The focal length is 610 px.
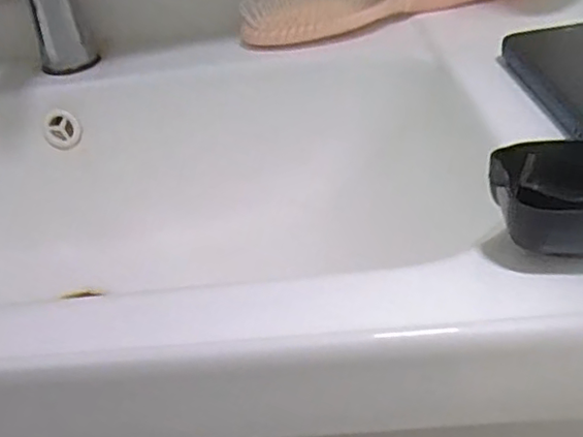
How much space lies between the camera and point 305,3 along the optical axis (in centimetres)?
49.8

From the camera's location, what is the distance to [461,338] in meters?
0.177

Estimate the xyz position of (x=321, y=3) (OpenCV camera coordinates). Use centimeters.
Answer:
(2.1, -15.2, 50.1)

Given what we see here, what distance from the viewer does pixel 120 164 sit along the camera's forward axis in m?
0.505

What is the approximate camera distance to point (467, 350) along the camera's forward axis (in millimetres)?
179

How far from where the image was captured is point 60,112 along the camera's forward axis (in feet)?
1.622

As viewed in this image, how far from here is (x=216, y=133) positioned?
1.663 ft

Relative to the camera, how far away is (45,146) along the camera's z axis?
494 millimetres

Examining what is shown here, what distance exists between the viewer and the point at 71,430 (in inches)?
7.23

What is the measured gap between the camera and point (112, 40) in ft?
1.806
